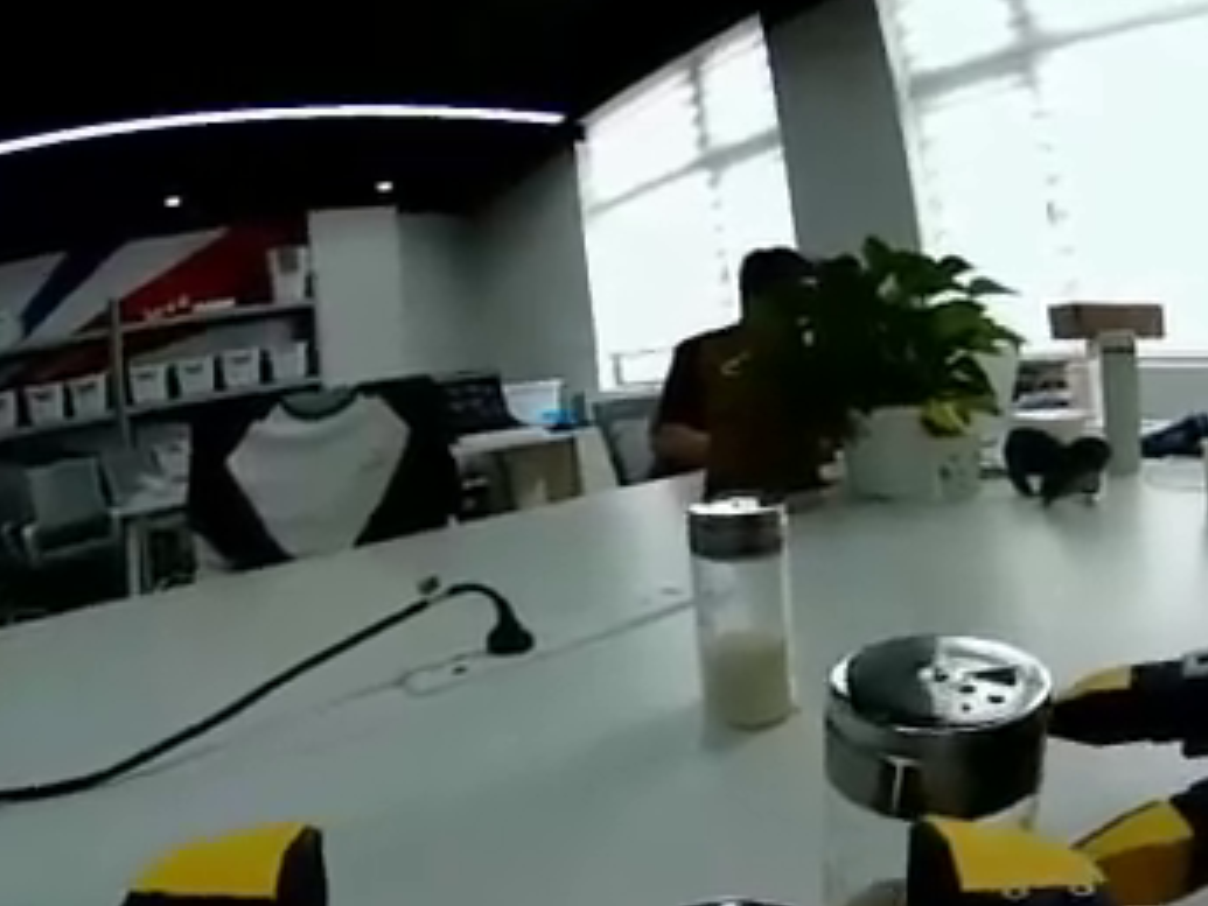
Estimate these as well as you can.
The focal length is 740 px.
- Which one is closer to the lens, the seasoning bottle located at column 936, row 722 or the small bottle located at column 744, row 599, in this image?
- the seasoning bottle
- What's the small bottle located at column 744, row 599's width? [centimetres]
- 4.9 centimetres
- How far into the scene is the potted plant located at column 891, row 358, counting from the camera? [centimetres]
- 93.8 centimetres
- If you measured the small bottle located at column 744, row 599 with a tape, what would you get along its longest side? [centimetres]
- 12.9 centimetres
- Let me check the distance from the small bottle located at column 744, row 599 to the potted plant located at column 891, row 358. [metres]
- 0.676 metres
